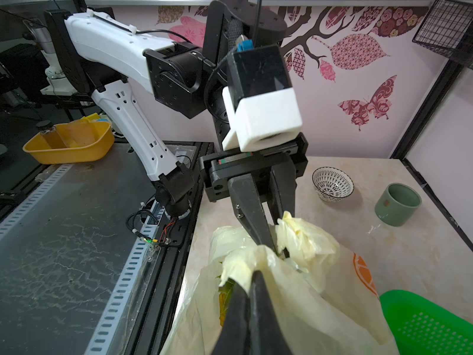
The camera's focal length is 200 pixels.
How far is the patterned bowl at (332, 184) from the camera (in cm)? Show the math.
True size: about 10.2 cm
Edges: (325, 167), (341, 199)
Size in pixels = sqrt((341 - 325)^2 + (199 - 167)^2) = 36 px
Depth = focal length * true size / size in pixels = 200 * 10.2 / 36 = 56.7 cm
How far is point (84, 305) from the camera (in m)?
0.400
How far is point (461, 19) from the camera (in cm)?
49.3
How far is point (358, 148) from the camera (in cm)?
77.9
